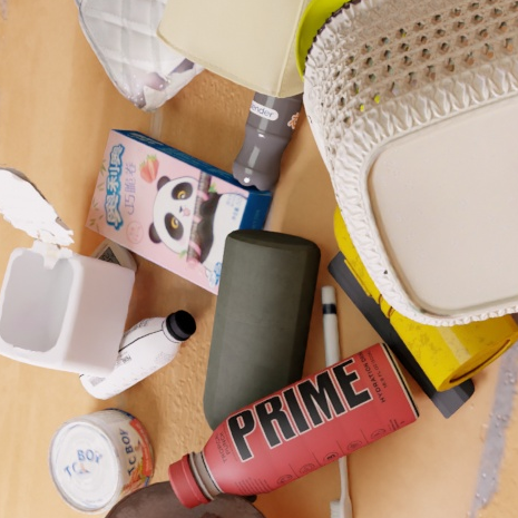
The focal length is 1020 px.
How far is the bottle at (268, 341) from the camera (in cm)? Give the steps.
Edges: (248, 229), (217, 428)
Actual size ≈ 15.2 cm
Size in the image = √((248 - 217)² + (428 - 229)²) = 201 px
Depth = focal length · actual size / size in the image = 1020 · 15.2 / 201 = 77.1 cm
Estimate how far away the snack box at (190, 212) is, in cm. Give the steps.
Edges: (104, 152), (264, 226)
Actual size ≈ 14.2 cm
Size in the image = √((264 - 104)² + (226 - 152)²) = 176 px
Depth = focal length · actual size / size in the image = 1020 · 14.2 / 176 = 82.3 cm
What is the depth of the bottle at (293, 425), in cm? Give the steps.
Edges: (173, 490), (402, 377)
Actual size ≈ 18.0 cm
Size in the image = √((402 - 173)² + (490 - 377)²) = 255 px
Depth = focal length · actual size / size in the image = 1020 · 18.0 / 255 = 72.0 cm
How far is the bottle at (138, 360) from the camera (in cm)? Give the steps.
Edges: (85, 390), (192, 314)
Actual size ≈ 10.8 cm
Size in the image = √((192 - 85)² + (390 - 314)²) = 131 px
Depth = focal length · actual size / size in the image = 1020 · 10.8 / 131 = 84.1 cm
